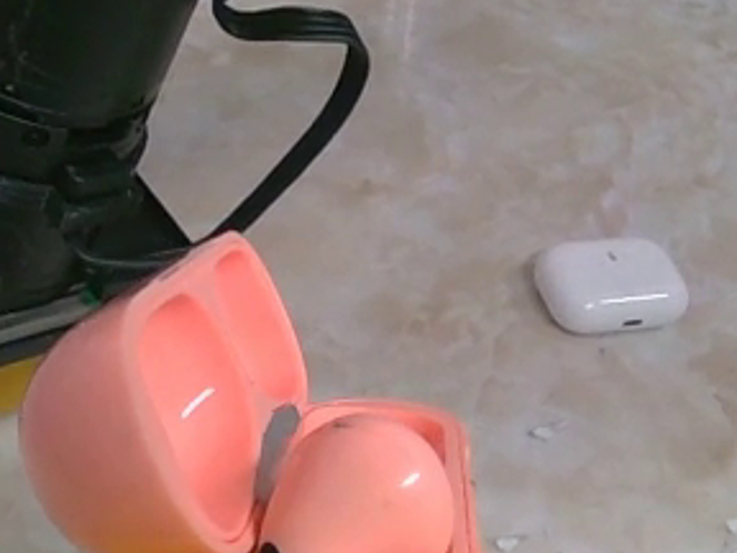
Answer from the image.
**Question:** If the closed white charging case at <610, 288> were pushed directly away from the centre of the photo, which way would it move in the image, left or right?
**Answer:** Right

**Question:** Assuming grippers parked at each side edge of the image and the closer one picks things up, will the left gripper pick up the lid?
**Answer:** Yes

